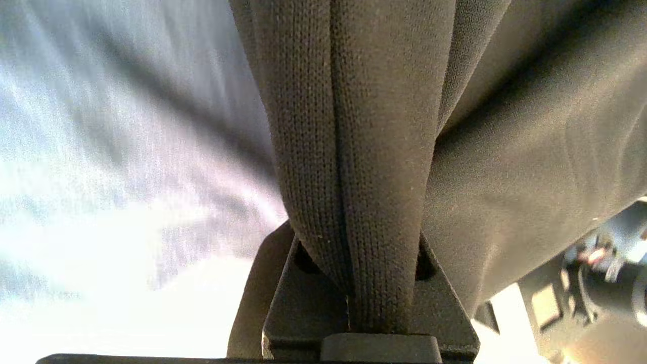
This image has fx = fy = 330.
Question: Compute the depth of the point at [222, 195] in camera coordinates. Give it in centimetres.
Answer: 18.1cm

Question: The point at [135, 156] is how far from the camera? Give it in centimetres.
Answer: 14.6cm

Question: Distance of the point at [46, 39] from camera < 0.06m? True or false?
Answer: False

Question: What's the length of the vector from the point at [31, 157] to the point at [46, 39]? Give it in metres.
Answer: 0.048m

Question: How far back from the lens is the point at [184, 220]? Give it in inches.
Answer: 7.0in

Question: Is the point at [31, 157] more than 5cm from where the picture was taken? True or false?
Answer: True

